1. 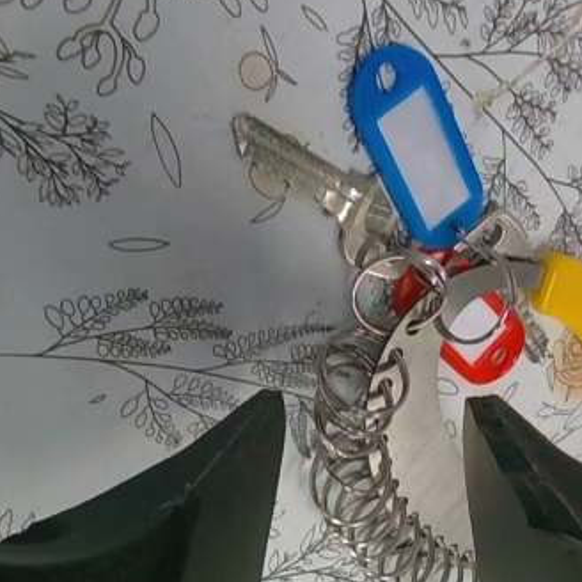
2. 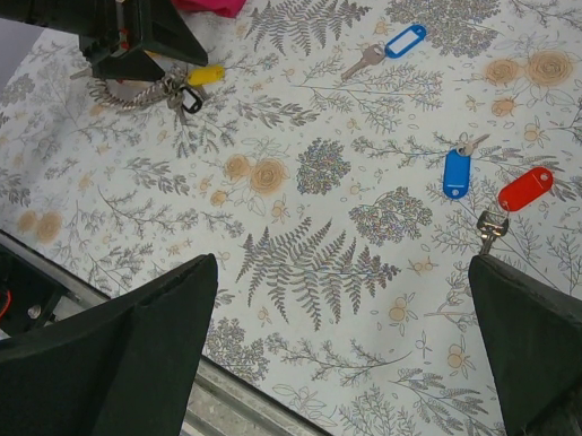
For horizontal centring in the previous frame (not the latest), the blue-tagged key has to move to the left.
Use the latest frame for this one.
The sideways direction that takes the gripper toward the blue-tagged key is right.
